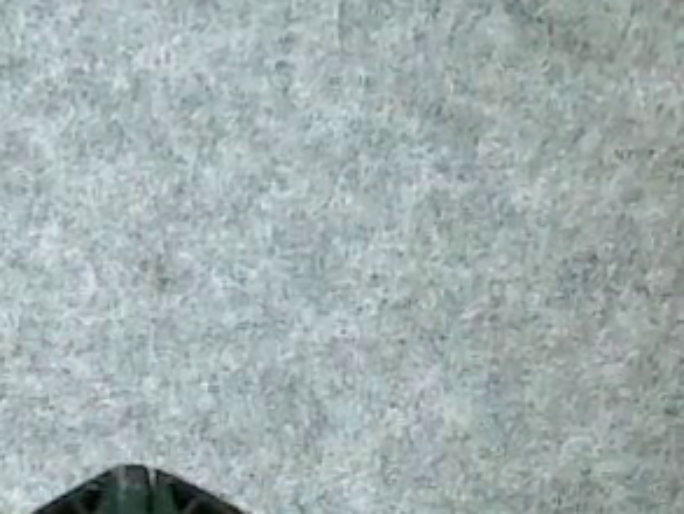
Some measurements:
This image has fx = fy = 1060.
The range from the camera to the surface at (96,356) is 25.2 cm.
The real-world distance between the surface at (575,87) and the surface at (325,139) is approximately 5.5 cm.
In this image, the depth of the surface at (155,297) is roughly 25.0 cm.
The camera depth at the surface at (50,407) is 25.3 cm.
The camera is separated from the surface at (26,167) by 24.2 cm.
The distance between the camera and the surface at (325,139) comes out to 24.8 cm.
